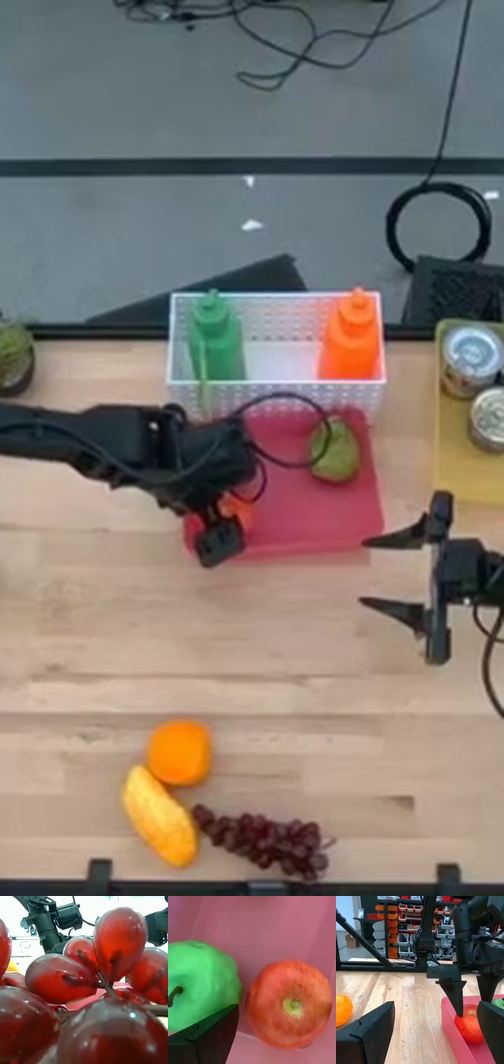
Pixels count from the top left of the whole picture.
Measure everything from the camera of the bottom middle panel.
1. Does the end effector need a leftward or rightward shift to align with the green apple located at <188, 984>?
Left, no doubt.
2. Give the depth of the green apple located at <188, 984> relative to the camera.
Roughly 4 inches from the viewpoint.
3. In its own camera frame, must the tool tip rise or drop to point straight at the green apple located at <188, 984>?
It has to go up to point at the green apple located at <188, 984>.
